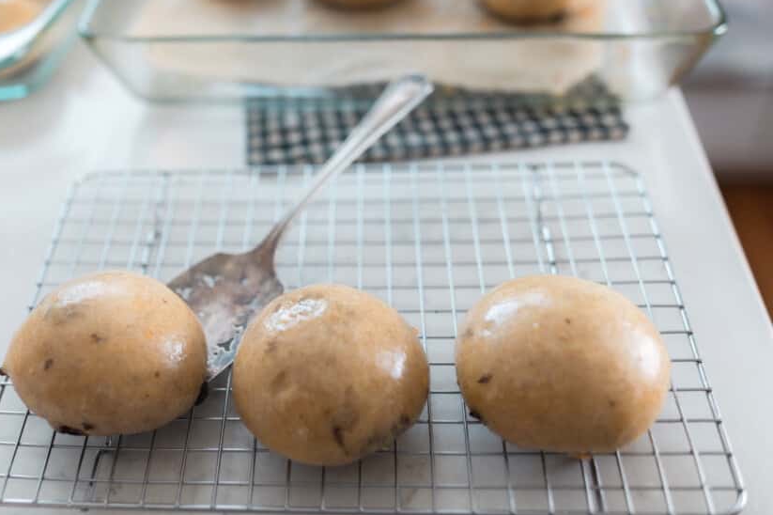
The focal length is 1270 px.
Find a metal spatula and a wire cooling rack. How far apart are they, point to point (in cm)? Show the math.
Metal spatula: at (255, 269), depth: about 70.3 cm
Wire cooling rack: at (418, 277), depth: about 70.7 cm
Difference across the image: about 9.1 cm
Depth difference = 70.7 - 70.3 = 0.4 cm
Total distance = sqrt(difference across the image^2 + depth difference^2) = sqrt(9.1^2 + 0.4^2) = 9.1 cm
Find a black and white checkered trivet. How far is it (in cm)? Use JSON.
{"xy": [429, 123], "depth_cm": 83.9}
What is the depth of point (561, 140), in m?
0.814
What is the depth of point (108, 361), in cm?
59.2
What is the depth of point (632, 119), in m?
0.837
